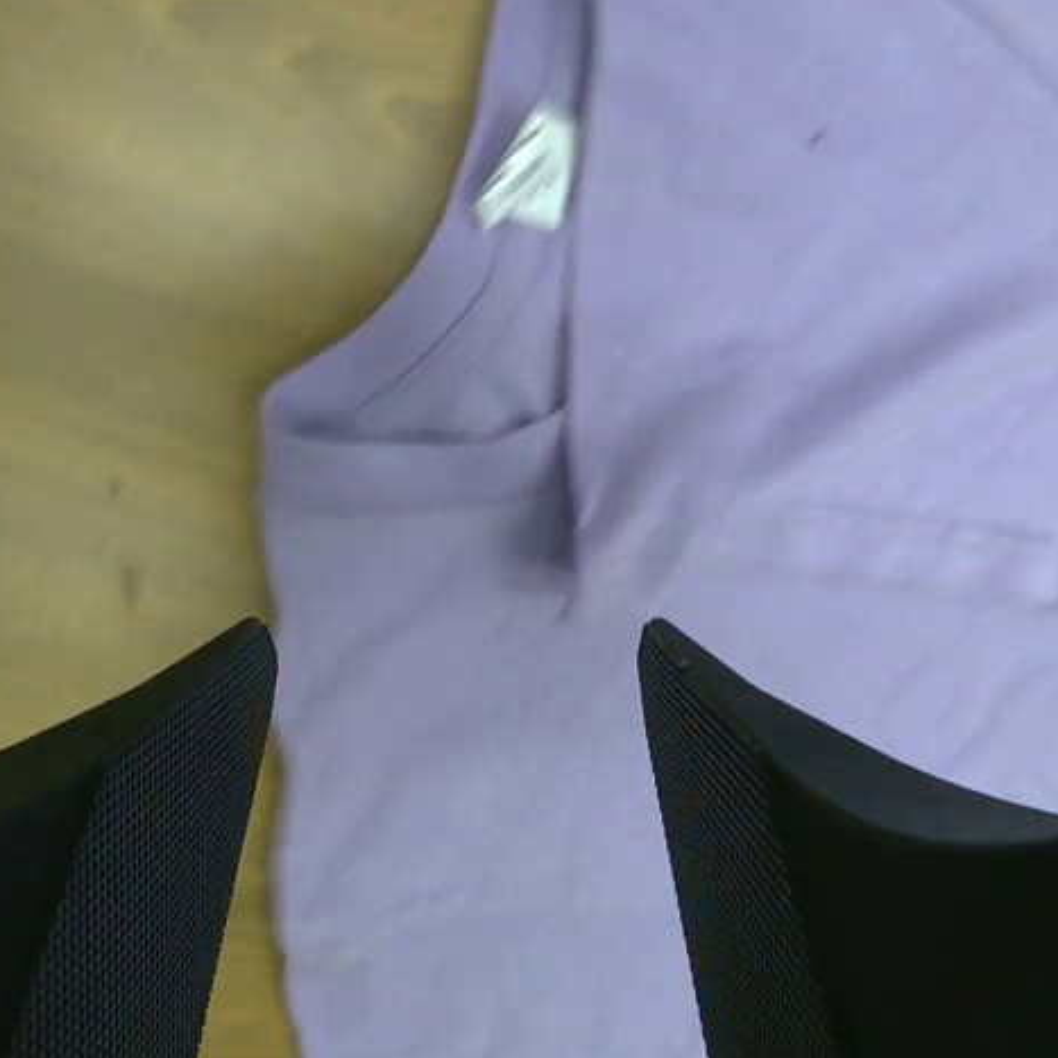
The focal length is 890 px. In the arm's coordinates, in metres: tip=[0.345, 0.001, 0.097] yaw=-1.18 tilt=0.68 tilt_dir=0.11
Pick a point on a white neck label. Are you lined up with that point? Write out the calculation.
White neck label: pixel (531, 189)
Going straight down, the gripper lands at: (396, 517)
Gap right in the picture ≈ 0.034 m
Gap up in the picture ≈ 0.081 m
Picture right, in the arm's axes = (cos(yaw), sin(yaw)) = (cos(-1.18), sin(-1.18)) = (0.381, -0.925)
Picture up, in the arm's axes = (-sin(yaw), cos(yaw)) = (0.925, 0.381)
Move = gap right · picture right + gap up · picture up = 0.034 · (0.381, -0.925) + 0.081 · (0.925, 0.381) = (0.088, -0.001) m
Target = tip + move = (0.345, 0.001) + (0.088, -0.001) = (0.433, 0.000) m
Length of the move = √(0.088² + (-0.001)²) = 0.088 m
Lined up (within 0.02 m)? 0.088 ≥ 0.02, so no
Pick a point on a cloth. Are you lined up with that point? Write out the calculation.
Cloth: pixel (837, 393)
Going straight down, the gripper lands at: (396, 517)
Gap right in the picture ≈ 0.123 m
Gap up in the picture ≈ 0.029 m
Picture right, in the arm's axes = (cos(yaw), sin(yaw)) = (cos(-1.18), sin(-1.18)) = (0.381, -0.925)
Picture up, in the arm's axes = (-sin(yaw), cos(yaw)) = (0.925, 0.381)
Move = gap right · picture right + gap up · picture up = 0.123 · (0.381, -0.925) + 0.029 · (0.925, 0.381) = (0.074, -0.103) m
Target = tip + move = (0.345, 0.001) + (0.074, -0.103) = (0.419, -0.102) m
Length of the move = √(0.074² + (-0.103)²) = 0.127 m
Lined up (within 0.02 m)? 0.127 ≥ 0.02, so no
